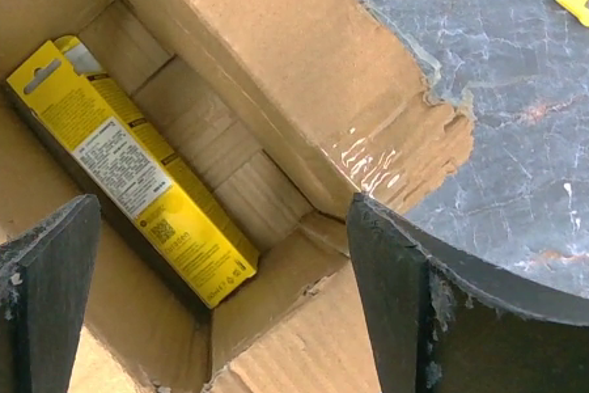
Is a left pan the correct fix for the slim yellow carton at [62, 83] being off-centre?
yes
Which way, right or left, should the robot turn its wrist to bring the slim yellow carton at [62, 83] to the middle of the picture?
left
